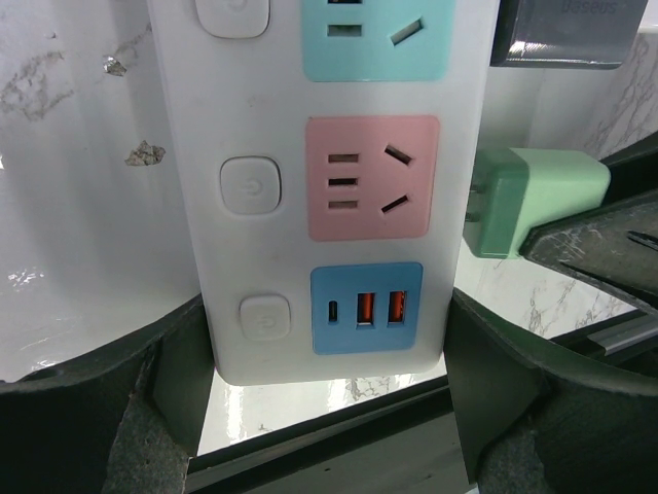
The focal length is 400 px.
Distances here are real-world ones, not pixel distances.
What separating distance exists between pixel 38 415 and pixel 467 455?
0.360 feet

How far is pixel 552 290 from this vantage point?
0.274 meters

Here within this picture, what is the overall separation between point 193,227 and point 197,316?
0.030 meters

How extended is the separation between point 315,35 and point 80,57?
0.064 meters

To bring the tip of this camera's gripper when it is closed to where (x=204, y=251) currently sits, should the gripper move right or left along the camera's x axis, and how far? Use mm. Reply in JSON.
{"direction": "left", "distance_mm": 34}

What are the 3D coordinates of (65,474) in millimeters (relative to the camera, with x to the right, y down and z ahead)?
(-44, 37, 65)

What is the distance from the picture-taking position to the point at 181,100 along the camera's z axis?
0.091 meters

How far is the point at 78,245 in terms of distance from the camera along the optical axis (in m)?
0.123

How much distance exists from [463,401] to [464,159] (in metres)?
0.073

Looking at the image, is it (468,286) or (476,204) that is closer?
(476,204)

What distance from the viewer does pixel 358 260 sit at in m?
0.116

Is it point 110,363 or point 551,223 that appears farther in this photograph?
point 551,223

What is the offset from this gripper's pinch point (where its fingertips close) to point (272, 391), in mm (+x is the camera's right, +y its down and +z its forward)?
(-28, 49, 41)

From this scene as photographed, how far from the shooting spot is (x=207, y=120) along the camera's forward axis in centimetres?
9.3

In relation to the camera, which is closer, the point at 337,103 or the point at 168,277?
the point at 337,103

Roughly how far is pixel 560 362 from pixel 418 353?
59 mm

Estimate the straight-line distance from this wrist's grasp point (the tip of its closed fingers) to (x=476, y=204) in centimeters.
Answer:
7.1

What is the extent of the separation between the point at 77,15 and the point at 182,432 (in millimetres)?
111

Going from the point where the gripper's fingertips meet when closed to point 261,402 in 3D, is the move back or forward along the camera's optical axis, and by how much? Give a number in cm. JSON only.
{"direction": "forward", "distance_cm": 4.1}

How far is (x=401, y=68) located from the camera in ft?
0.303

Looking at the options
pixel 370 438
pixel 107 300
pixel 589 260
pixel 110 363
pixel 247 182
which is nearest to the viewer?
pixel 110 363

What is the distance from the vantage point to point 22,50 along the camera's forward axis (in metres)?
0.098

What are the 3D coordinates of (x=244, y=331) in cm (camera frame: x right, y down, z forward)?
(-2.8, 2.5, 12.3)

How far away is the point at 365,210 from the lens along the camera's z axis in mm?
109

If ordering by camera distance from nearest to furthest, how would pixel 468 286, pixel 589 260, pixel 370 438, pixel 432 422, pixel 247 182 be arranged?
pixel 247 182 < pixel 589 260 < pixel 468 286 < pixel 370 438 < pixel 432 422

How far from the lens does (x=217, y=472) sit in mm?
199

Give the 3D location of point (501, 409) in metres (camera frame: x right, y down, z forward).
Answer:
(0.039, 0.038, 0.095)
